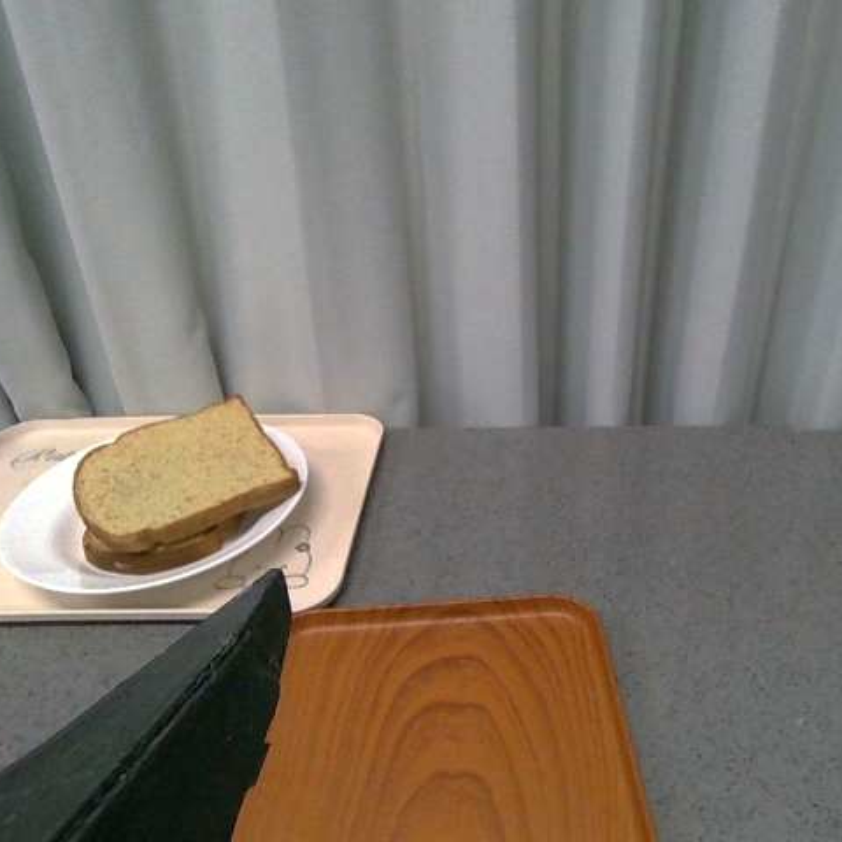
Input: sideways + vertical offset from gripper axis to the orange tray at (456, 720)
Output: 1.5 inches left; 10.9 inches down.
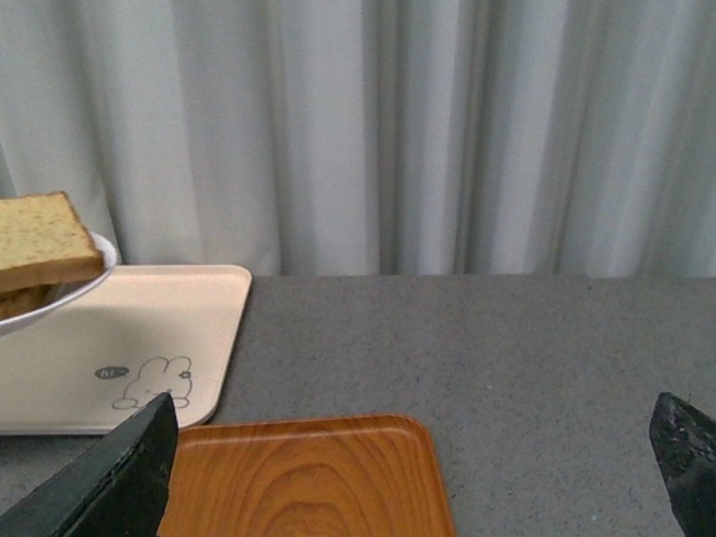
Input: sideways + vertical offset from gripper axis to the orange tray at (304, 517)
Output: 1.7 inches left; 10.8 inches down.
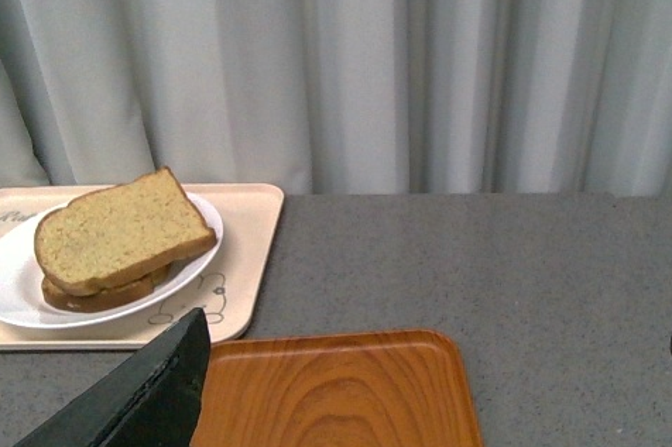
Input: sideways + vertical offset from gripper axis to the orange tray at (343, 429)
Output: 1.5 inches left; 10.9 inches down.
